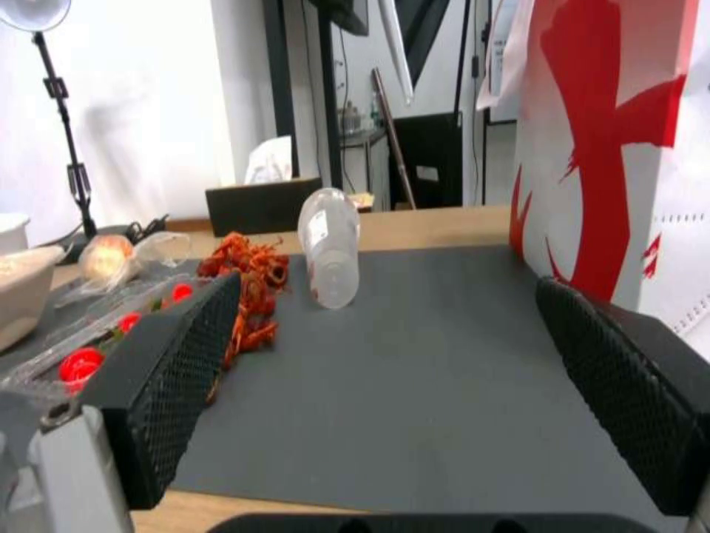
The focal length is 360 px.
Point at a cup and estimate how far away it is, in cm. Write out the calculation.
Location: (329, 219)
Opposite edges: (302, 248), (356, 248)
Apparent size = 356 − 302 = 54 px
True size ≈ 6.8 cm
Distance from the camera = focal length × true size / apparent size = 360 × 6.8 / 54 = 45.3 cm
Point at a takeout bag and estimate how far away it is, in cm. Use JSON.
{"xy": [610, 213], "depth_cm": 27.0}
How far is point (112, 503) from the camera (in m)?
0.061
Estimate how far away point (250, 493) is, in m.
0.235
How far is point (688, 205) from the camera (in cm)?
23.3
